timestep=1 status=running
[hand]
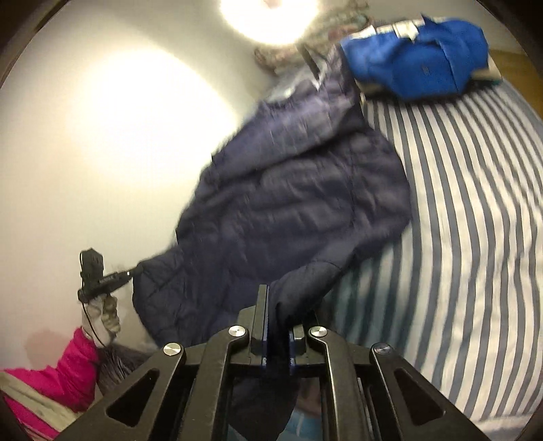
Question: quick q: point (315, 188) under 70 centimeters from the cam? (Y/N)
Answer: Y

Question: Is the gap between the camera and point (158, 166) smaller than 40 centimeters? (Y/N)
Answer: N

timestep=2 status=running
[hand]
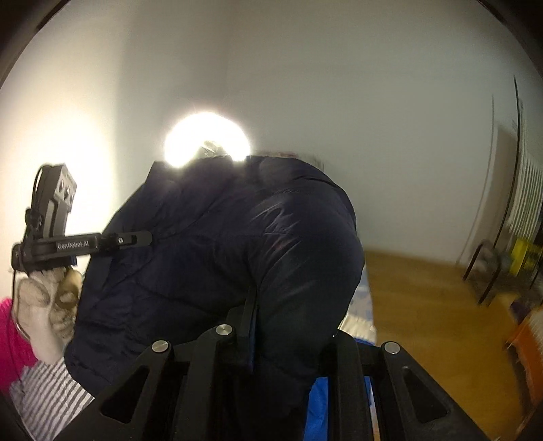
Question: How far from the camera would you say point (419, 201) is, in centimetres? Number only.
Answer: 125.6

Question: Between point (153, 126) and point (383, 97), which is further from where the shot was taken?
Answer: point (383, 97)

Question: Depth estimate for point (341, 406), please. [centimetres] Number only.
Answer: 4.2

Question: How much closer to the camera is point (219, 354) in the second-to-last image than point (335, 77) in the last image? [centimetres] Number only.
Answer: 98.7

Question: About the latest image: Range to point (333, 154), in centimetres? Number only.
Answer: 130.7

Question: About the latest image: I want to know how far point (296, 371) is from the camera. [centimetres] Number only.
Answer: 7.5

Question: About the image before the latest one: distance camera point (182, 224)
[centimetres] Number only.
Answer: 54.5

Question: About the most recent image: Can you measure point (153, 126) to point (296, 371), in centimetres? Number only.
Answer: 115.0

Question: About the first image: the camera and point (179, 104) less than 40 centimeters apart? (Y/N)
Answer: N

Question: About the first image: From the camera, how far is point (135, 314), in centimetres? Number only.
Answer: 51.2

